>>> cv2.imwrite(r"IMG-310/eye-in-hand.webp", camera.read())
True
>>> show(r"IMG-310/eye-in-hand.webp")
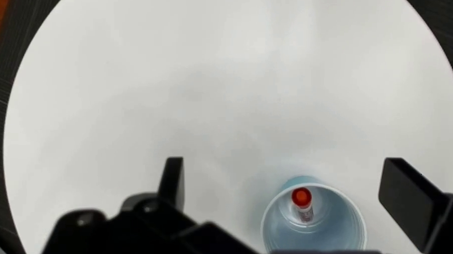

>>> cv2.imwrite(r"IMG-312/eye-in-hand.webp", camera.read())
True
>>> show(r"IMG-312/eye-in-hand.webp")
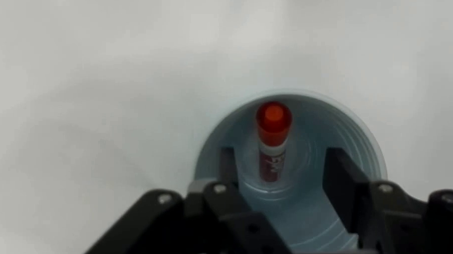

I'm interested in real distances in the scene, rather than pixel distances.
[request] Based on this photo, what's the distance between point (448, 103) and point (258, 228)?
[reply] About 10.4 inches.
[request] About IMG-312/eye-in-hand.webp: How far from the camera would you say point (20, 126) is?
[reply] About 11.8 inches.
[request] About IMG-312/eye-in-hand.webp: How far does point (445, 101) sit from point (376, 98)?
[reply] About 2.1 inches.
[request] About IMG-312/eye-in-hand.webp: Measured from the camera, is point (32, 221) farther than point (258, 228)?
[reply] Yes.
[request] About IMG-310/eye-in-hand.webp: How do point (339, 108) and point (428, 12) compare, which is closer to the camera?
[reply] Point (339, 108).
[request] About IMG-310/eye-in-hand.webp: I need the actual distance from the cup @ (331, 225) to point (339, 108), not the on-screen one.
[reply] About 5.5 inches.
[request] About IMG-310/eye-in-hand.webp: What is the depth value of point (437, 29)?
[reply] About 43.1 inches.
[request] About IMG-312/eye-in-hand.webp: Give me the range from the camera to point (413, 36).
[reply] About 11.4 inches.
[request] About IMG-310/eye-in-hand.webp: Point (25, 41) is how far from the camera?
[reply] About 49.1 inches.
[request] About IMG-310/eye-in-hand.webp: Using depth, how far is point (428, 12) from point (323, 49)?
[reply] About 33.1 inches.
